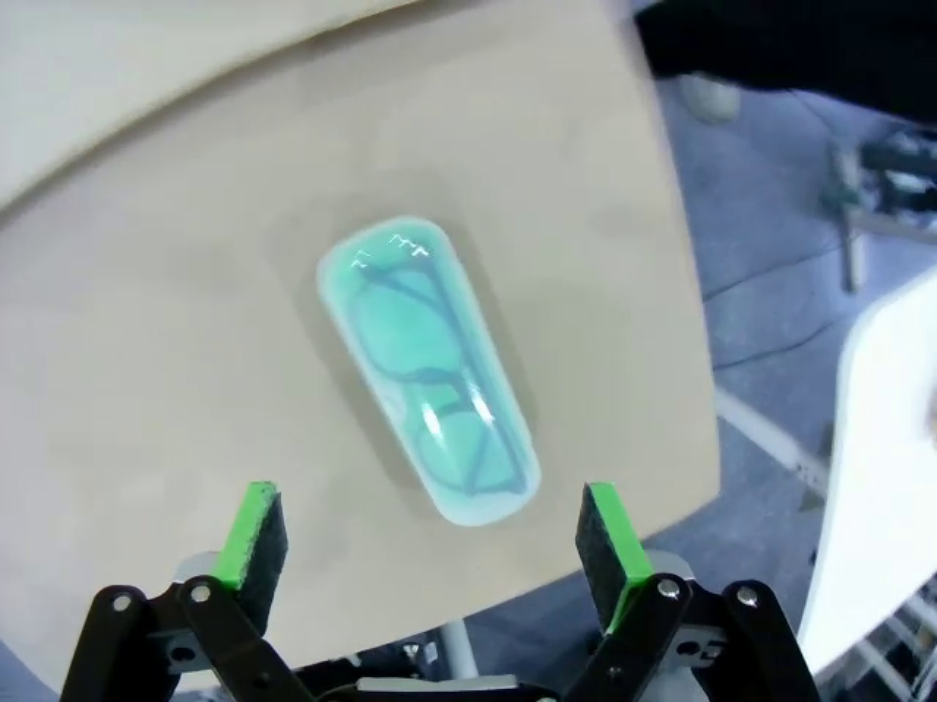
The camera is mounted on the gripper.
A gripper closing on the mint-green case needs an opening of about 0.062 meters.
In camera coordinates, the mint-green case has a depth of 0.250 meters.
